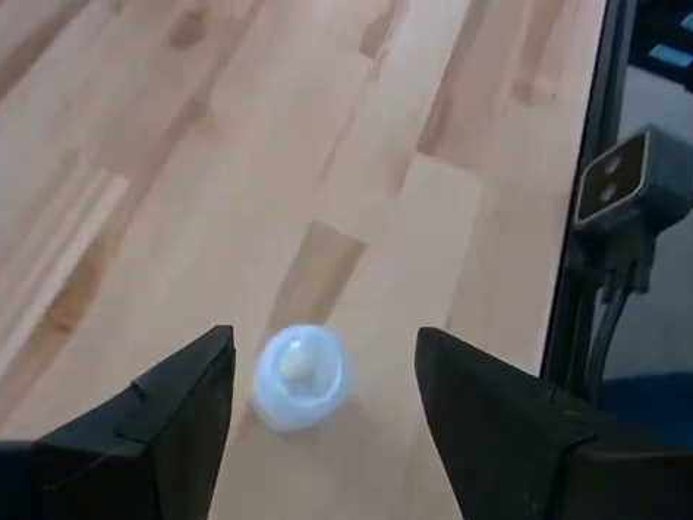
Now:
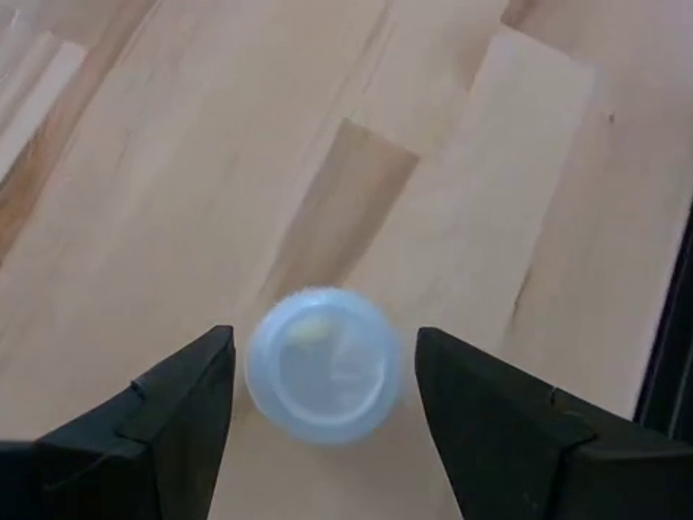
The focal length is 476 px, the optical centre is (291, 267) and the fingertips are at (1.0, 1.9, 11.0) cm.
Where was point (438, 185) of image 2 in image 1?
[380, 264]
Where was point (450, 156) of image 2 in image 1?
[387, 243]
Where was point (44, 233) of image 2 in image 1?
[103, 307]
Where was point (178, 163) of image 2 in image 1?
[197, 254]
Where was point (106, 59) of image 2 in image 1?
[143, 186]
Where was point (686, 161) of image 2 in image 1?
[552, 240]
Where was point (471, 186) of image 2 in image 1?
[403, 264]
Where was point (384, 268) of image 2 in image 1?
[345, 324]
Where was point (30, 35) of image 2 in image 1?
[90, 172]
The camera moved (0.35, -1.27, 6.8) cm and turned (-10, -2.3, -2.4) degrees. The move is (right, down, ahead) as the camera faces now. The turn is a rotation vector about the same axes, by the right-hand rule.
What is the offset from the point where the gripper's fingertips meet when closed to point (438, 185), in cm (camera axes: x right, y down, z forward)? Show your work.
Match in image 1: (380, 264)
Lens distortion: small
With the camera's turn undone = (380, 264) rotated by (10, 2.3, 2.4) degrees = (403, 184)
Parallax in x = 403 - 438 = -35 px
Pixels from centre = 403 - 291 = 112 px
Depth = (focal length * move right - pixels from centre * move ahead) / parallax = (476 * 0.35 - 112 * 6.8) / (-35) = (166.6 - 761.6) / (-35) = -595 / (-35) = 17.0 cm
Right of the camera = (x - centre x) * depth / focal length = (438 - 291) * 17.0 / 476 = 5.2 cm
Down from the camera = (y - centre y) * depth / focal length = (185 - 267) * 17.0 / 476 = -2.9 cm
From the fingertips = (right, down, depth) - fingertips = (5.2, -2.9, 17.0) - (1.0, 1.9, 11.0) = (4.2, -4.8, 6.0) cm
If I closed now, would that point be between the fingertips? no
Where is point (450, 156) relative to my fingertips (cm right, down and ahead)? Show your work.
Match in image 1: (387, 243)
Lens distortion: small
With the camera's turn undone = (387, 243) rotated by (10, 2.3, 2.4) degrees = (412, 162)
Parallax in x = 412 - 450 = -38 px
Pixels from centre = 412 - 291 = 121 px
Depth = (focal length * move right - pixels from centre * move ahead) / parallax = (476 * 0.35 - 121 * 6.8) / (-38) = (166.6 - 822.8) / (-38) = -656.2 / (-38) = 17.3 cm
Right of the camera = (x - centre x) * depth / focal length = (450 - 291) * 17.3 / 476 = 5.8 cm
Down from the camera = (y - centre y) * depth / focal length = (156 - 267) * 17.3 / 476 = -4.0 cm
From the fingertips = (right, down, depth) - fingertips = (5.8, -4.0, 17.3) - (1.0, 1.9, 11.0) = (4.8, -5.9, 6.3) cm
If I closed now, would that point be between the fingertips? no
